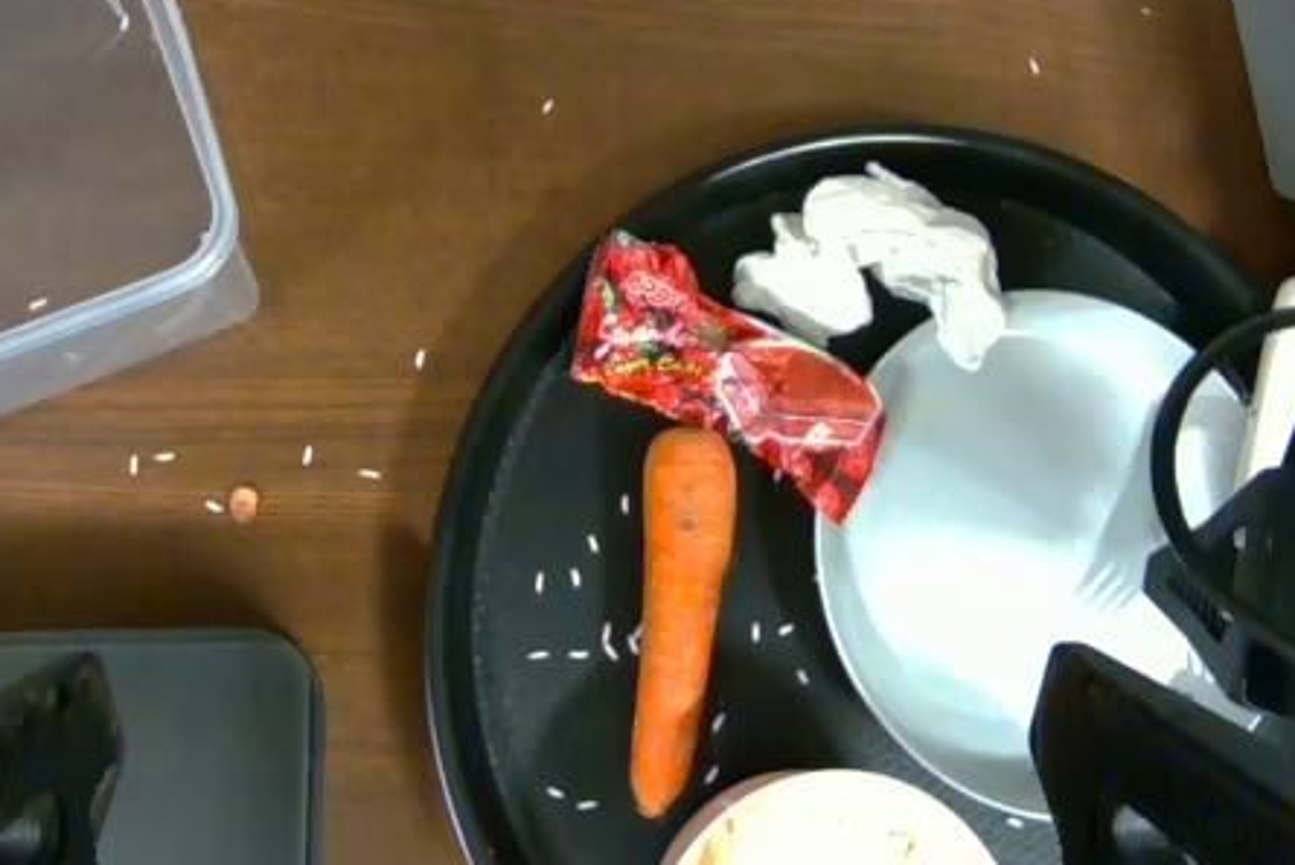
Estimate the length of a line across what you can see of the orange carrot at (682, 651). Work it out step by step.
Physical span ≈ 12.9 cm
Edge pixels: (675, 806), (694, 428)
Span in the image = √((694 − 675)² + (806 − 428)²) = 378 px
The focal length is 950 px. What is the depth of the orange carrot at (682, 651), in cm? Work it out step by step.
Distance = focal length × physical span / span in the image = 950 × 12.9 / 378 = 32.4 cm
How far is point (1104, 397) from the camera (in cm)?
36.8
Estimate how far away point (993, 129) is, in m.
0.39
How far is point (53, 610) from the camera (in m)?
0.31
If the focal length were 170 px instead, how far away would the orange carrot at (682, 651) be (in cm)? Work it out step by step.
Distance = focal length × physical span / span in the image = 170 × 12.9 / 378 = 5.8 cm
